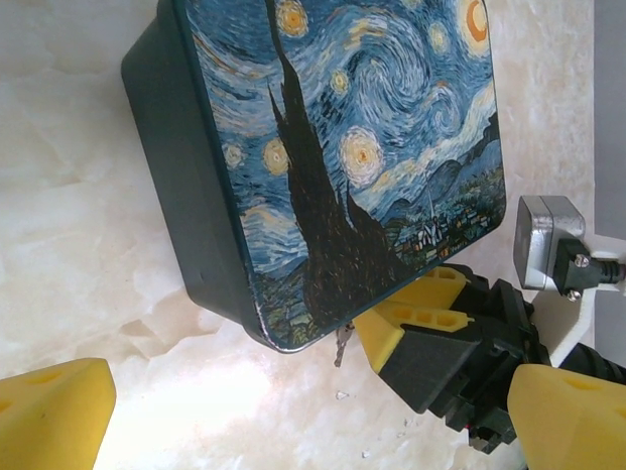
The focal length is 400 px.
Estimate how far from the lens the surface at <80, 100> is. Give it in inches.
6.3 inches

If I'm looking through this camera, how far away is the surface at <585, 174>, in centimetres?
51.8 centimetres

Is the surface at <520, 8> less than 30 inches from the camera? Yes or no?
yes

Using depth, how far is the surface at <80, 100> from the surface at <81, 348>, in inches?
4.1 inches

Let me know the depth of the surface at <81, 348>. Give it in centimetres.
16.4 centimetres

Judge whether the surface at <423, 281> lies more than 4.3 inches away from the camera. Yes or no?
yes

